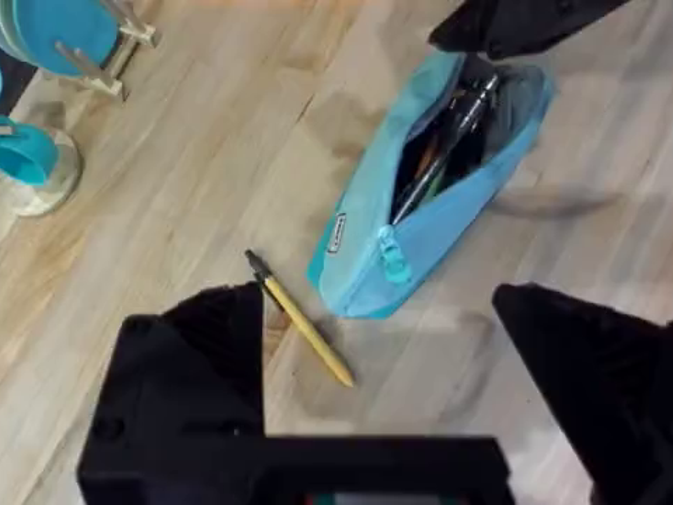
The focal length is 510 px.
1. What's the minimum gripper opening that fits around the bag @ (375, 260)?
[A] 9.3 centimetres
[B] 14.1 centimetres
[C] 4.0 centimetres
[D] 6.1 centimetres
A
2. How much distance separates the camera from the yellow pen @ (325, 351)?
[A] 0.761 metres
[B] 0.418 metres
B
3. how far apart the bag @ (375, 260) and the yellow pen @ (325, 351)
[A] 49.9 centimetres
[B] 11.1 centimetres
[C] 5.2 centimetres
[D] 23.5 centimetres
B
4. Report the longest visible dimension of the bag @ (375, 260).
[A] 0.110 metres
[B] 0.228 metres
B
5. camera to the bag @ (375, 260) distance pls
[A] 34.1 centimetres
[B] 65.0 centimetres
A
